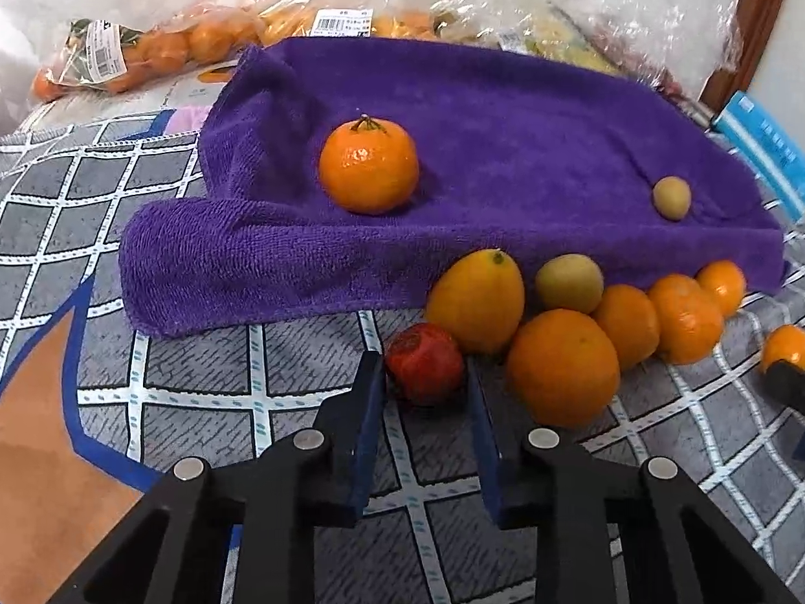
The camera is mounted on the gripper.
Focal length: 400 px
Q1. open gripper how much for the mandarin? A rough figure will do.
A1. 43 mm

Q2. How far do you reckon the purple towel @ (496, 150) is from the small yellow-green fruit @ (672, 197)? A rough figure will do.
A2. 116 mm

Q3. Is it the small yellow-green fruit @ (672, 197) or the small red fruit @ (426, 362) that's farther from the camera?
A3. The small yellow-green fruit

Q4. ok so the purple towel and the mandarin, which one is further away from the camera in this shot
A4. The purple towel

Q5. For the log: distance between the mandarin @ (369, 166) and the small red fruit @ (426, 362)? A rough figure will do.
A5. 84 mm

